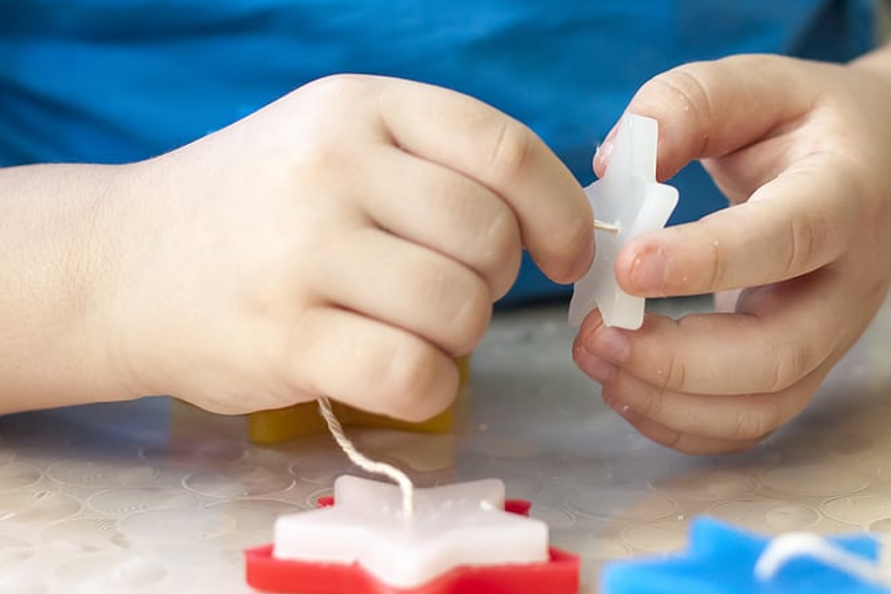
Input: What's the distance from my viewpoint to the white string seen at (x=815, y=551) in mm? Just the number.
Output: 354
